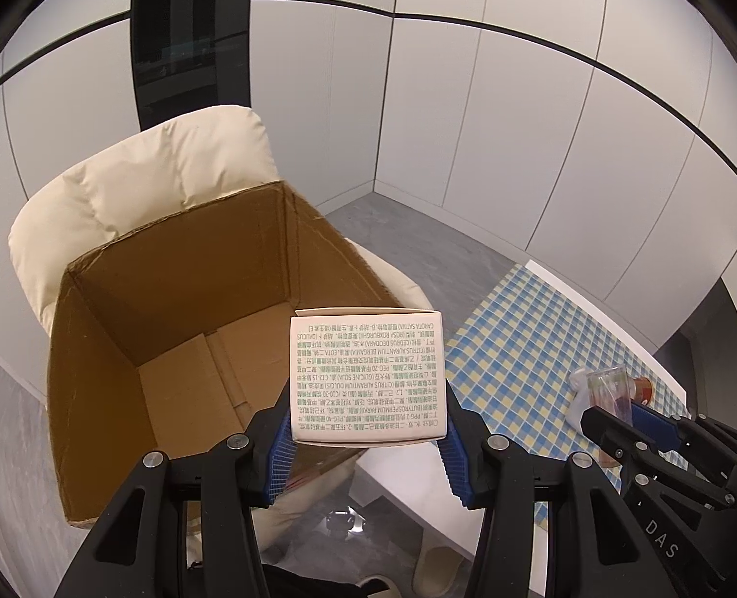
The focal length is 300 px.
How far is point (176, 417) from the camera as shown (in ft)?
1.03

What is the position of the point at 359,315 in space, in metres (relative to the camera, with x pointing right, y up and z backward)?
(-0.003, -0.005, -0.094)

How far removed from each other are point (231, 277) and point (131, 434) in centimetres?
24.3

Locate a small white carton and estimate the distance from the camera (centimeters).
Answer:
[368, 375], 8.9 centimeters

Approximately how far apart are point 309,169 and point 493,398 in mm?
1127

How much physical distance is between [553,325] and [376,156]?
132.7 cm

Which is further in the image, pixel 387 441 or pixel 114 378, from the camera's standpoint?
pixel 114 378

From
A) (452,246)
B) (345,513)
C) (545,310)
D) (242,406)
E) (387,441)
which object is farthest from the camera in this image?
(452,246)

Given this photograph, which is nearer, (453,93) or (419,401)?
(419,401)

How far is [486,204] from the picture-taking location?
1.24 meters

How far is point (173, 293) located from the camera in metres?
0.32

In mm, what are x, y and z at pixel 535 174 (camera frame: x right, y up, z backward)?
(685, 516, -1009)

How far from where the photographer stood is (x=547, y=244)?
1.14 m

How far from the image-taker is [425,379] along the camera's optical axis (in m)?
0.09

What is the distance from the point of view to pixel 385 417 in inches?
3.35

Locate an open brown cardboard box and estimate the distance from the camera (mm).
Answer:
(174, 322), 350 mm

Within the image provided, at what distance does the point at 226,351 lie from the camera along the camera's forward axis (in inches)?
15.51

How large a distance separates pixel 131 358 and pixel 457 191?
1.38m

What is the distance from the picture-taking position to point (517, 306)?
47.0 cm
